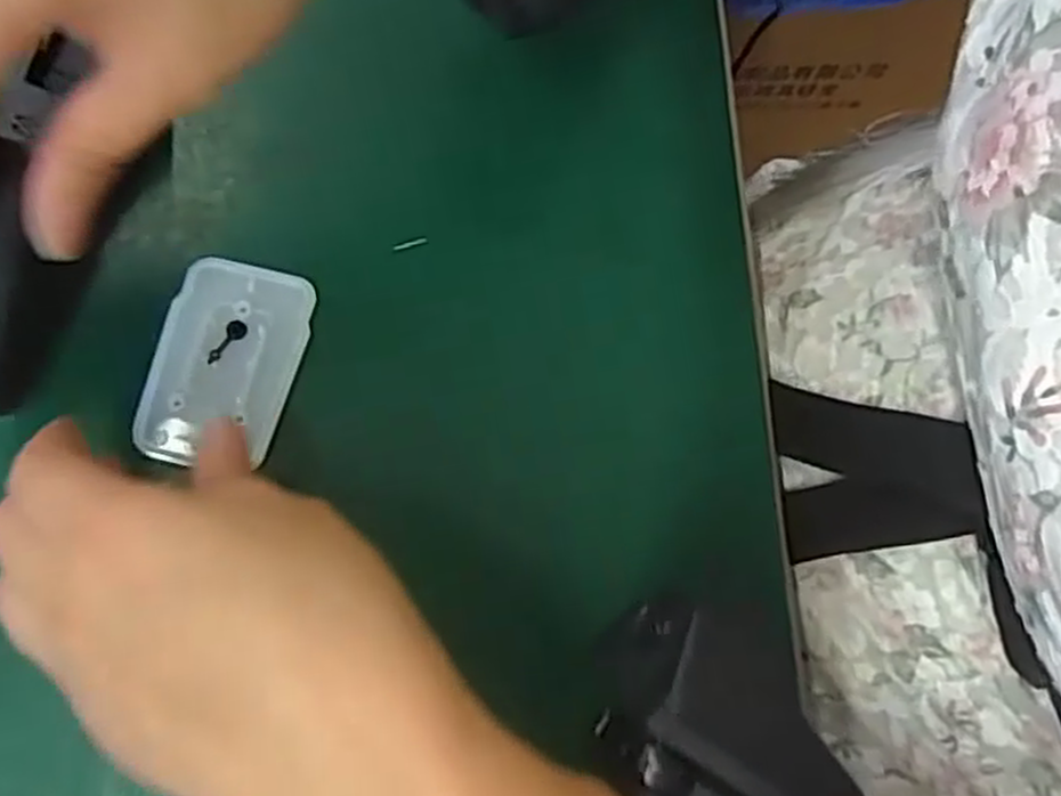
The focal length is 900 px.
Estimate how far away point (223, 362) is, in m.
0.287
